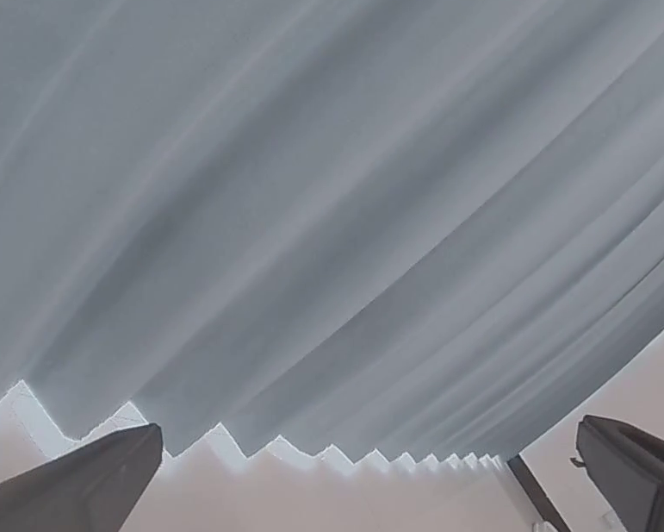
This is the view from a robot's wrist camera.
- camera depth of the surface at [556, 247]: 843mm
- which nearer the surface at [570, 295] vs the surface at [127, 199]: the surface at [127, 199]
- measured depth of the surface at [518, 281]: 880mm
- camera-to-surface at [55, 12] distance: 320mm
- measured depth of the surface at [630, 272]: 1132mm
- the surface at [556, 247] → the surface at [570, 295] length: 268mm
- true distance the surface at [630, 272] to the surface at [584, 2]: 906mm
